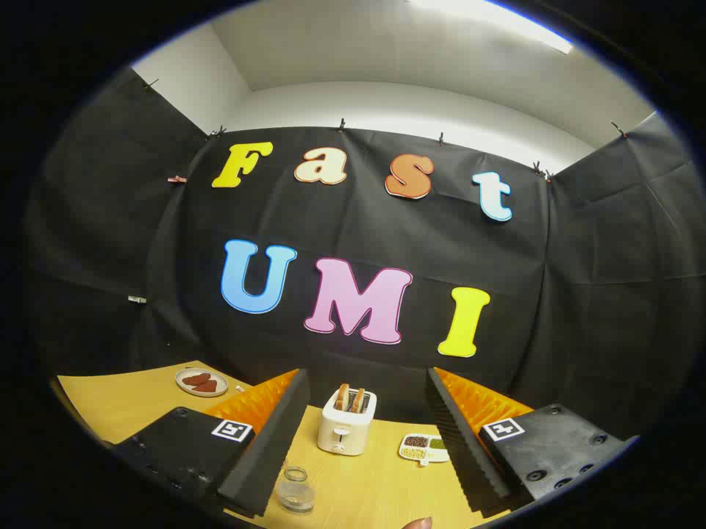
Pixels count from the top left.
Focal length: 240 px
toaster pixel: 346,422
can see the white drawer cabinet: No.
